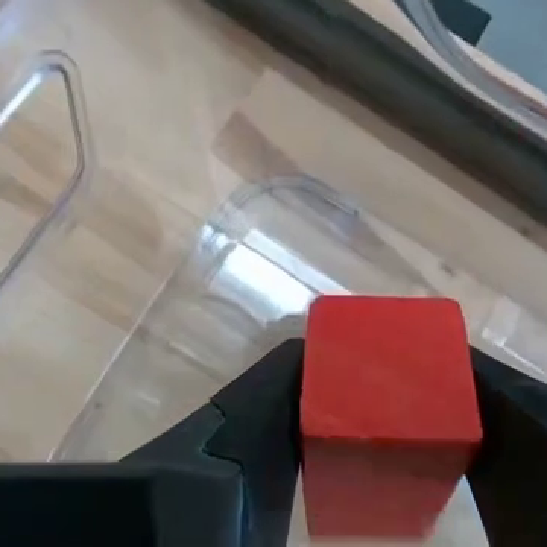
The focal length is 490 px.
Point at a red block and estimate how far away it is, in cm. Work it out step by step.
Location: (385, 377)
Edge pixels: (300, 417), (480, 417)
Size in pixels = 480 − 300 = 180 px
Physical size ≈ 3.0 cm
Depth = focal length × physical size / size in pixels = 490 × 3.0 / 180 = 8.2 cm
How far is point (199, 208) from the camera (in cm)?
17.6
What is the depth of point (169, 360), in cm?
16.7
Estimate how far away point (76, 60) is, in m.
0.18
